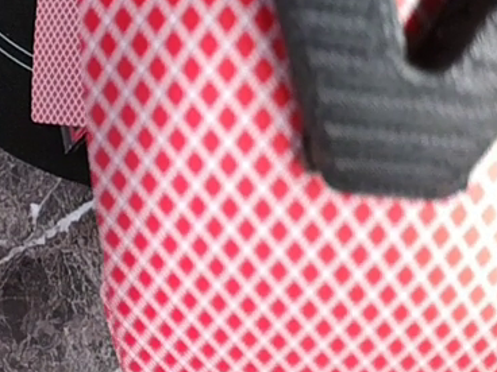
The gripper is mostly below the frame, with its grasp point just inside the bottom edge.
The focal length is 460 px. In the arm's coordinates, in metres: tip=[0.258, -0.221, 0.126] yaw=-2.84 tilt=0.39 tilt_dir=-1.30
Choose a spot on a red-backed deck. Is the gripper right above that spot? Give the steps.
Red-backed deck: at (304, 333)
Going straight down, the gripper lands at: (325, 232)
Error right in the picture ≈ -0.004 m
Error up in the picture ≈ 0.027 m (measured in the arm's xy plane; from this camera angle, the point appears below the landing spot)
Picture right, in the arm's axes = (cos(yaw), sin(yaw)) = (cos(-2.84), sin(-2.84)) = (-0.955, -0.297)
Picture up, in the arm's axes = (-sin(yaw), cos(yaw)) = (0.297, -0.955)
Move = error right · picture right + error up · picture up = -0.004 · (-0.955, -0.297) + 0.027 · (0.297, -0.955) = (0.012, -0.025) m
New position = tip + move = (0.258, -0.221) + (0.012, -0.025) = (0.270, -0.246) m
Length of the move = √(0.012² + (-0.025)²) = 0.028 m
Lined up (within 0.02 m)? 0.028 ≥ 0.02, so no
